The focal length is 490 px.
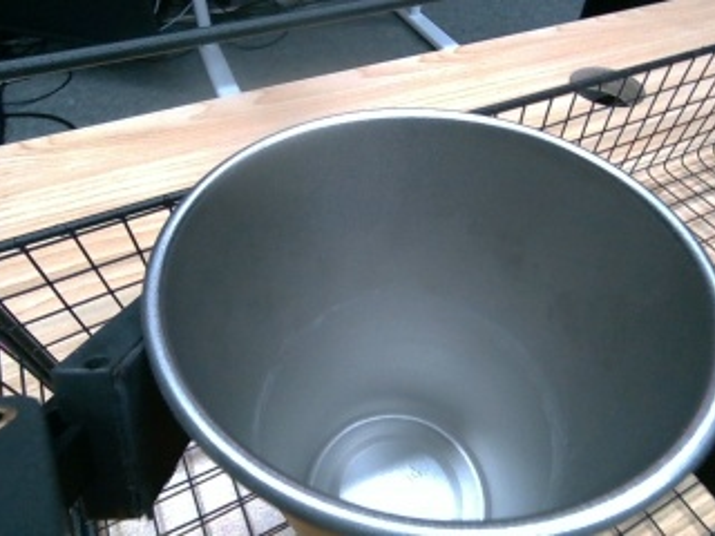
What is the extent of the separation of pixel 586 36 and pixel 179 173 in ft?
1.027

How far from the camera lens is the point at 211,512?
0.506ft

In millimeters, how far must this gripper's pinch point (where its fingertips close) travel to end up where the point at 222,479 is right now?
96

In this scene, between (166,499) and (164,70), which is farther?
(164,70)

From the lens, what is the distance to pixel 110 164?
262mm

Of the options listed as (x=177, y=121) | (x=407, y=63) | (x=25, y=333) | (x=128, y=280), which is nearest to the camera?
(x=25, y=333)

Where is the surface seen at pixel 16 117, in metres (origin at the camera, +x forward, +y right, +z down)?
(1.318, -0.920, -0.408)

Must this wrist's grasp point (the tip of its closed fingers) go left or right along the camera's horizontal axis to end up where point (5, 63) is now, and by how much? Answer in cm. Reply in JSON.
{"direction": "left", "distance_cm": 8.4}

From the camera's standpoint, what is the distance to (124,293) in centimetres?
21.0

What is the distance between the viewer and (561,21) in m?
1.716

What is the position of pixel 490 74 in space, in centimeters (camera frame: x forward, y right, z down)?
(32.5, 9.0, -13.1)

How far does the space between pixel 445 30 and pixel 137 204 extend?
1.749 meters

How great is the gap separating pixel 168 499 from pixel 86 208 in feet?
0.500

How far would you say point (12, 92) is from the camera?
139.5 cm

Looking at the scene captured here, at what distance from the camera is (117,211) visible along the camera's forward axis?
13.5cm

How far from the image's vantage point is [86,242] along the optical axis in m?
0.229

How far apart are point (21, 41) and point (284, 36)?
0.815 meters

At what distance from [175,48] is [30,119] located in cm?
151.0

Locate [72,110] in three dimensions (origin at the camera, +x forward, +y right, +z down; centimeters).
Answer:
(134.3, -78.4, -43.4)

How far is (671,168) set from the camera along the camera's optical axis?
0.266 metres

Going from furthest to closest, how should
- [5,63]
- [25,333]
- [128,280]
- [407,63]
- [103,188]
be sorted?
1. [407,63]
2. [103,188]
3. [128,280]
4. [25,333]
5. [5,63]

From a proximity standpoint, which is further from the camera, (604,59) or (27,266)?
(604,59)

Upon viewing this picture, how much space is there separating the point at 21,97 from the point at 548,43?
153.1 centimetres

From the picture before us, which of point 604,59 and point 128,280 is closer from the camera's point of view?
point 128,280

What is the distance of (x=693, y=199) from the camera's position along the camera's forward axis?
249 millimetres

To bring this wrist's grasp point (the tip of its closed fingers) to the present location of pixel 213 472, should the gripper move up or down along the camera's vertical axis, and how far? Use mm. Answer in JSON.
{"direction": "down", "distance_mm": 60}

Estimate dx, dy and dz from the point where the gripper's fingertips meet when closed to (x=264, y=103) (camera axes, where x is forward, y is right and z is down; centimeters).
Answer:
(18.7, -6.9, -10.9)
